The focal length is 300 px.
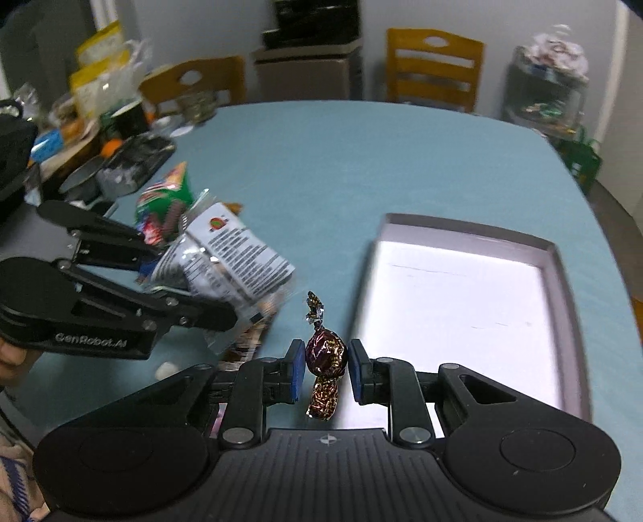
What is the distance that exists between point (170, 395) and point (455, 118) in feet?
2.131

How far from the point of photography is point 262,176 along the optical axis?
412 mm

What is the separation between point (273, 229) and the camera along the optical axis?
0.336 metres

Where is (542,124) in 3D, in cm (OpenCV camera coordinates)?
(91.6, -65.2, 91.9)

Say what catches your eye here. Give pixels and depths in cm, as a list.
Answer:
- foil-wrapped candy (326,355): 13.3 cm
- grey tray (557,257): 23.0 cm

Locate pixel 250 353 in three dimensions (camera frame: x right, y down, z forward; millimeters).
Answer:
(-65, 64, 230)

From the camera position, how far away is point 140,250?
0.172m

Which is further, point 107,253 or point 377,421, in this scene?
point 377,421

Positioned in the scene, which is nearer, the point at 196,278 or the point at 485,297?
the point at 196,278

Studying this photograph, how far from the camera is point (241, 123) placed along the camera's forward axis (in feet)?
1.863

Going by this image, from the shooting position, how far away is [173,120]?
640 millimetres

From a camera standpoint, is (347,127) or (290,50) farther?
(290,50)

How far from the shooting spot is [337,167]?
16.17 inches

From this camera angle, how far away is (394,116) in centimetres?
52.4

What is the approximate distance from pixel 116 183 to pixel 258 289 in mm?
448

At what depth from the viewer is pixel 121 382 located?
223 millimetres

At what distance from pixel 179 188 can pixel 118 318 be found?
0.776ft

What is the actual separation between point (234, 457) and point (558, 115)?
4.886ft
